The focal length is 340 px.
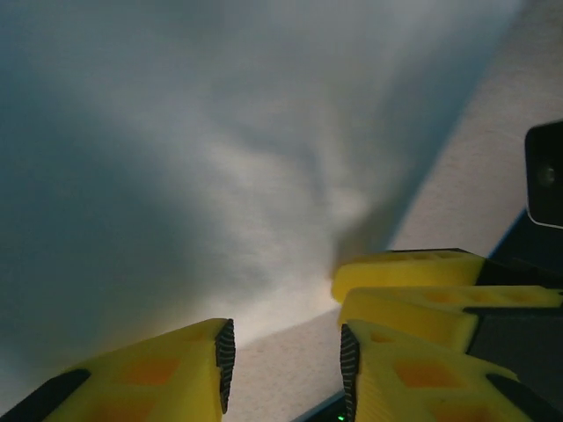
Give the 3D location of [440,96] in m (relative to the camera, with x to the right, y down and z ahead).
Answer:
(0.091, -0.066, 0.195)

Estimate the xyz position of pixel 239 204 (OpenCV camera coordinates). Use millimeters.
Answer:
(-18, -3, 147)

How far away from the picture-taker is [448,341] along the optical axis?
0.089 m

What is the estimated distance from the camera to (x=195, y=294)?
6.37 inches

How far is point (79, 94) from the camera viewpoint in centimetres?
8.8

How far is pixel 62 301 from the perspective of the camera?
120 millimetres

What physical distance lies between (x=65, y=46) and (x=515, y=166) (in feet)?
1.349

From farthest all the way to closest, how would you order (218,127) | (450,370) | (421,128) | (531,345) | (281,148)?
(421,128)
(281,148)
(218,127)
(531,345)
(450,370)

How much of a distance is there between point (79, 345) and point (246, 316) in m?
0.089

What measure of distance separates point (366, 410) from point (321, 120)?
113mm

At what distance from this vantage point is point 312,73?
0.430 feet

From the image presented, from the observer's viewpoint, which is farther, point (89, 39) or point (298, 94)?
point (298, 94)

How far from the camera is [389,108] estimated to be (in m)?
0.173

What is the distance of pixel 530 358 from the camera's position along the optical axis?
88 mm

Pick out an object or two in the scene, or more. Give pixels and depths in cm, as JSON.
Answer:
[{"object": "white cloth", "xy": [220, 158], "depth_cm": 12.7}]

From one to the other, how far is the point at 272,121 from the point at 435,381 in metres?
0.100

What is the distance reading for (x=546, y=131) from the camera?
13.4cm

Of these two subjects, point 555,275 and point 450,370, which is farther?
point 555,275
